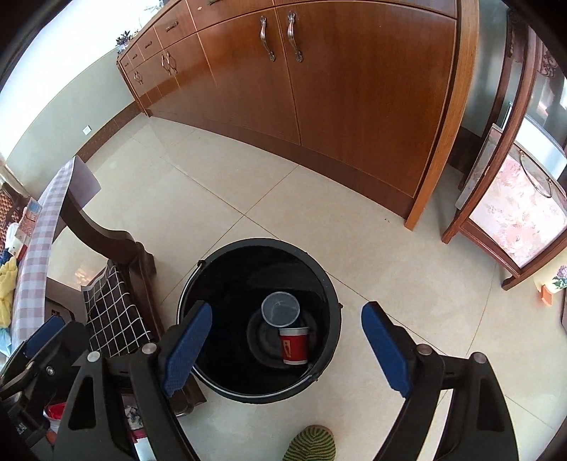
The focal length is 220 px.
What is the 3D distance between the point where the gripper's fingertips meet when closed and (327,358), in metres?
0.16

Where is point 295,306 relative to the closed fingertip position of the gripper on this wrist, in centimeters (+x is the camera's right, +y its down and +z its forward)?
(2.0, 10.1, 34.5)

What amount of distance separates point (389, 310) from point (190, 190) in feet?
2.69

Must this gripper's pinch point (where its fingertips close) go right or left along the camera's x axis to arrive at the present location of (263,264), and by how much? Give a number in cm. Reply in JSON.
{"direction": "left", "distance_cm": 4.1}

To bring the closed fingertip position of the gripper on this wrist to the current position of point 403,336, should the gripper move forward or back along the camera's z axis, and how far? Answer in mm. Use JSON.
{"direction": "back", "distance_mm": 52}

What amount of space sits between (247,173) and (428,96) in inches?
26.35

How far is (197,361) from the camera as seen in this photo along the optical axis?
0.27 m

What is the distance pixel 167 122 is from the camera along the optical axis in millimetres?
1314

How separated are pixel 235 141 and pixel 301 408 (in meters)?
1.05

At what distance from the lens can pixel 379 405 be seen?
1.205ft

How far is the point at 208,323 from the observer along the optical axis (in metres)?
0.11

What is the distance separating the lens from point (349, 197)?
2.159 feet

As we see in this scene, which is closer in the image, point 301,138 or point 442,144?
point 442,144

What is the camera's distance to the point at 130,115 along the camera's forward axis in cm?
173.3

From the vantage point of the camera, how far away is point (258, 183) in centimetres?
75.2

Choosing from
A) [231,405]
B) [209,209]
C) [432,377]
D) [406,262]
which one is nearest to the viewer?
[432,377]

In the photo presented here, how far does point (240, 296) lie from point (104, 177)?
158.8cm

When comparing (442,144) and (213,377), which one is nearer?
(213,377)

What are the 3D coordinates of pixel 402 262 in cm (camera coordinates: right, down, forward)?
(31.4, 5.0, 52.7)

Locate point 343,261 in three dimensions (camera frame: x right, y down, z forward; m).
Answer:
(0.151, 0.046, 0.561)

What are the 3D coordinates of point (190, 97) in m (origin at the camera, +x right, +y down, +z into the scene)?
(-0.484, -0.744, 0.838)

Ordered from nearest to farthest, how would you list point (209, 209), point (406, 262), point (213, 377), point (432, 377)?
point (432, 377), point (213, 377), point (406, 262), point (209, 209)

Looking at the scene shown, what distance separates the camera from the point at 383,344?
0.269 ft

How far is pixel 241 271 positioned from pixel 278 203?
0.35m

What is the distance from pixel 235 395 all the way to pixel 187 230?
0.61 meters

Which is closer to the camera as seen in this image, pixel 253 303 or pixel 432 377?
pixel 432 377

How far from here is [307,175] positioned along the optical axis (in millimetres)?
733
